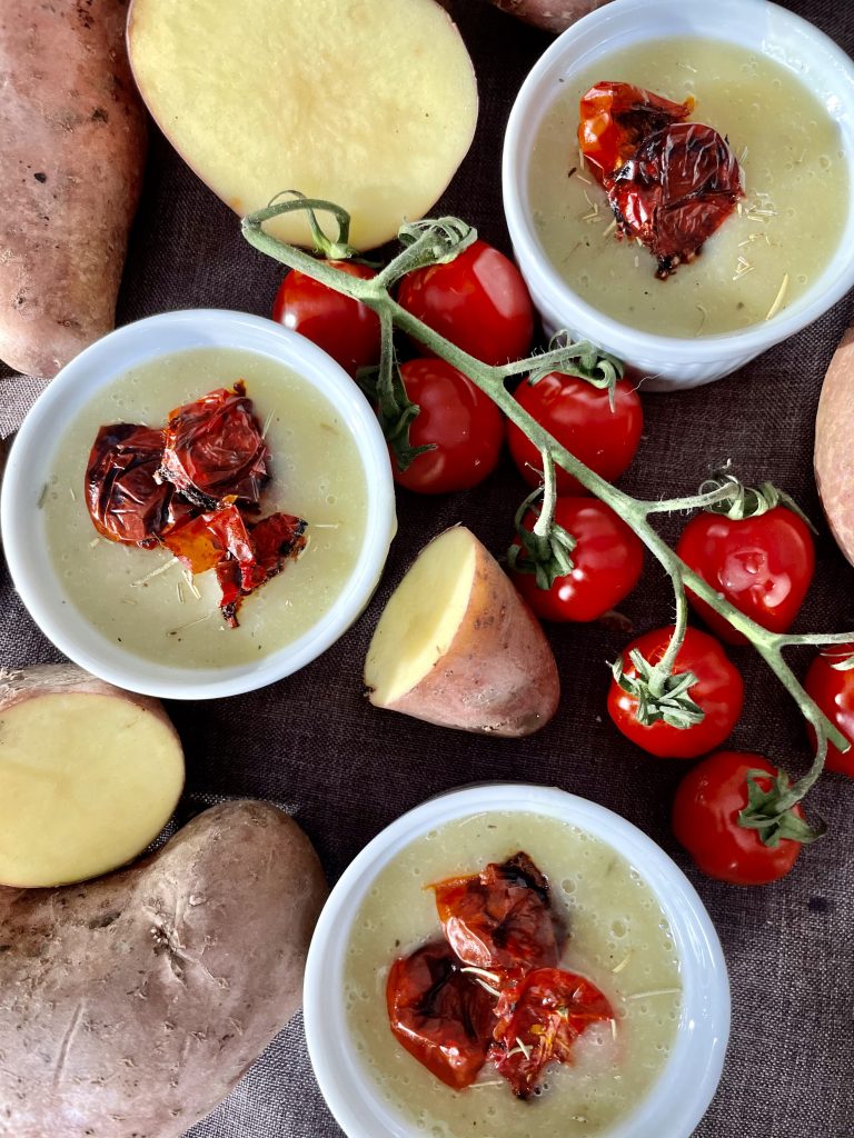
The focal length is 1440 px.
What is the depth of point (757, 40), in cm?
32.3
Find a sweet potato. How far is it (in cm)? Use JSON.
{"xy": [463, 645], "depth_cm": 31.7}
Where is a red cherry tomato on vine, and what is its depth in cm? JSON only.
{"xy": [751, 567], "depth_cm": 33.5}
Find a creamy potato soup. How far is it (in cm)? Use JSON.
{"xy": [156, 576], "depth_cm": 32.0}
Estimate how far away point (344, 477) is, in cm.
31.9
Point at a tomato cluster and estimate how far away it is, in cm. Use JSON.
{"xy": [592, 536], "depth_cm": 33.7}
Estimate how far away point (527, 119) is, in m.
0.323
